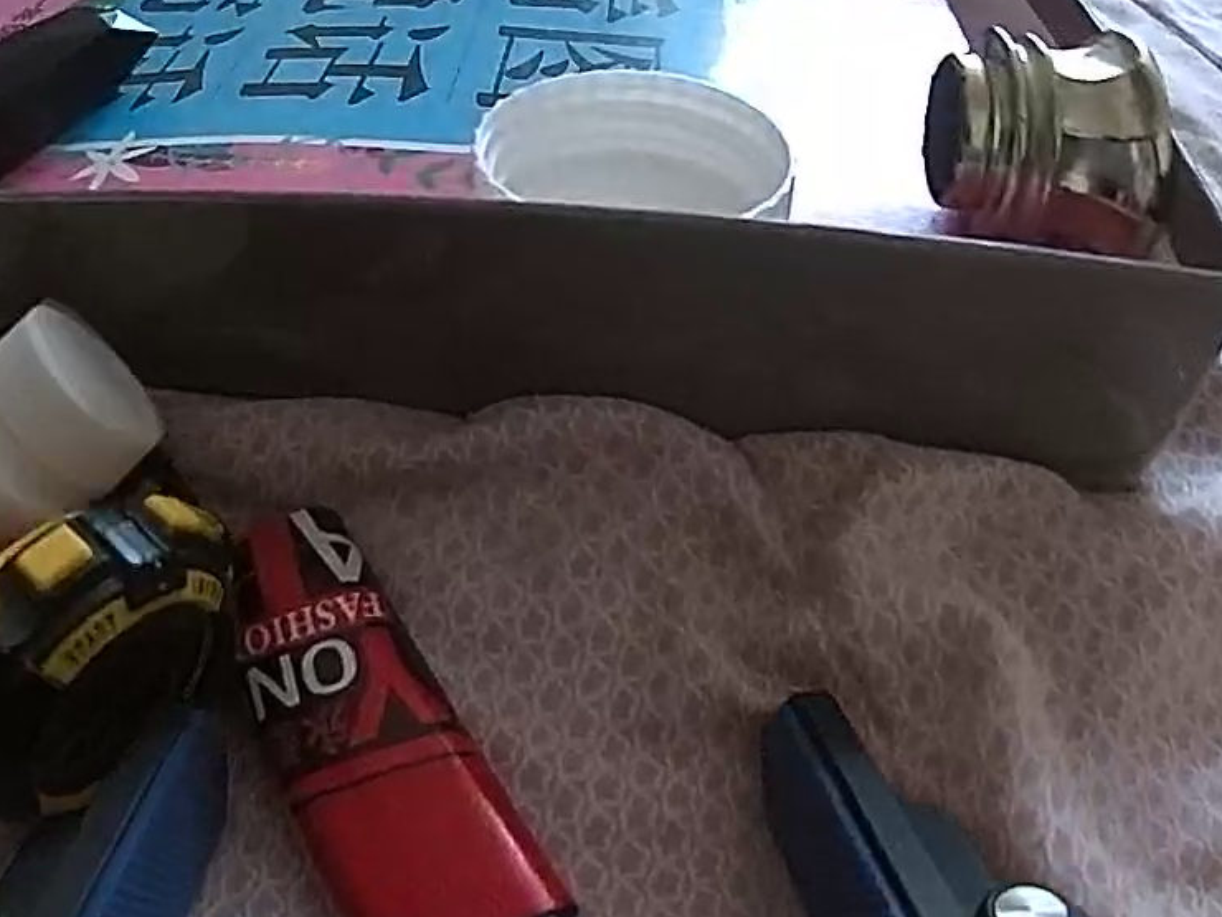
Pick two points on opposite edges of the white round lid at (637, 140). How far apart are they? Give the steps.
Physical span: about 4.9 cm
Edges: (479, 128), (792, 152)
Apparent span = sqrt((792 - 479)^2 + (152 - 128)^2) = 314 px
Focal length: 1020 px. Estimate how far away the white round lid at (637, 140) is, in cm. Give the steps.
Distance = focal length * physical span / apparent span = 1020 * 4.9 / 314 = 15.9 cm
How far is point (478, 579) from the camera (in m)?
0.13
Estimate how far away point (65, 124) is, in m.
0.19
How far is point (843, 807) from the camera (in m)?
0.09
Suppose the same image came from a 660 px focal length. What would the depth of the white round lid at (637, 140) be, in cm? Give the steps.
Distance = focal length * physical span / apparent span = 660 * 4.9 / 314 = 10.3 cm
